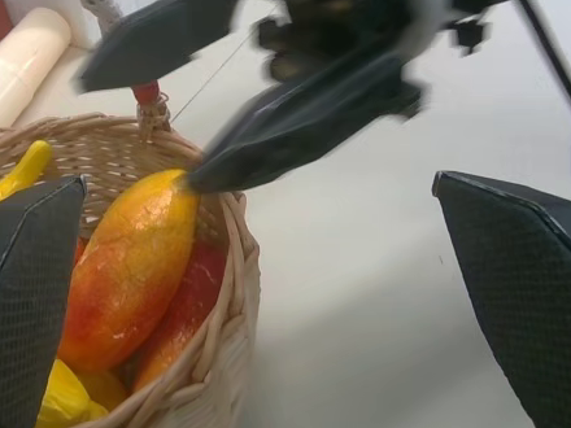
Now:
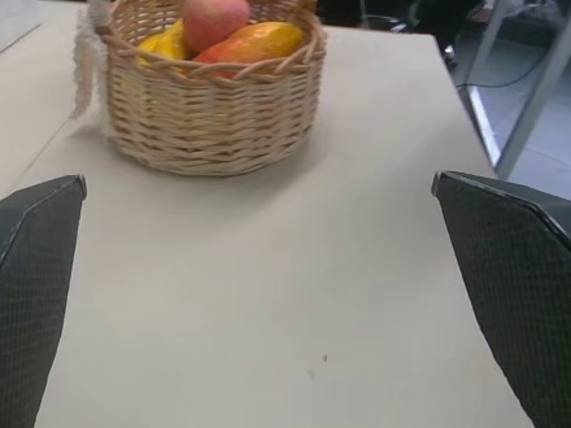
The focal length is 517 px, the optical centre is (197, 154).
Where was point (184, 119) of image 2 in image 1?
hidden
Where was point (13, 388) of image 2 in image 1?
on the gripper
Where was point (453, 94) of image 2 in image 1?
out of view
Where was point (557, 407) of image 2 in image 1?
on the gripper
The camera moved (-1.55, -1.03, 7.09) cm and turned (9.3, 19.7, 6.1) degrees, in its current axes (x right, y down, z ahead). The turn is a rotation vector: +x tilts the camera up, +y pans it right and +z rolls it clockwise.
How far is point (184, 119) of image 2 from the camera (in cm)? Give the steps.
Same point in image 1: hidden, so can't triangulate
Depth ≈ 39.0 cm
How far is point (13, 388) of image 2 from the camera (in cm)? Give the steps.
Same point in image 1: it moves with the camera, so can't triangulate
Depth ≈ 6.5 cm
